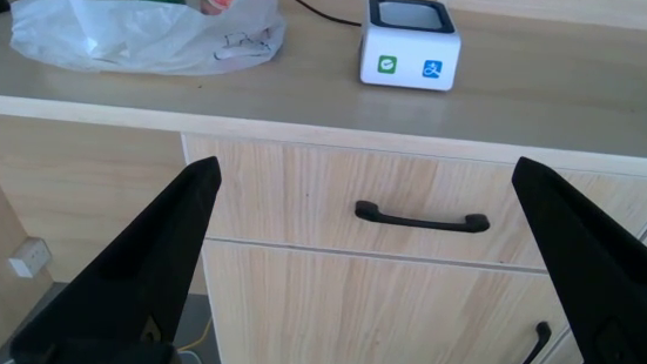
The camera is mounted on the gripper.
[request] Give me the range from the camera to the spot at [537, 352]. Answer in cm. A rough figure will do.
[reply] 46 cm
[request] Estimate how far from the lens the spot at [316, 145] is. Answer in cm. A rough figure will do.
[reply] 33 cm
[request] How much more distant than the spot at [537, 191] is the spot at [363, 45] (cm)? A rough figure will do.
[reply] 27 cm
